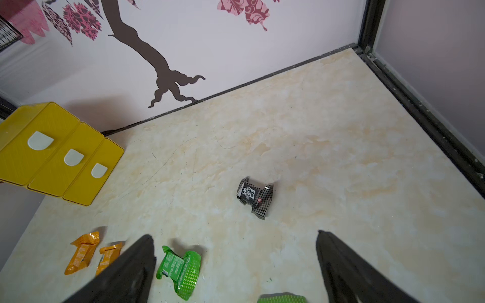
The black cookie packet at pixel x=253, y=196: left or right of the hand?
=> Right.
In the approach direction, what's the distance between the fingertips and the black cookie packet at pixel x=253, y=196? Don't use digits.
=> Eight inches.
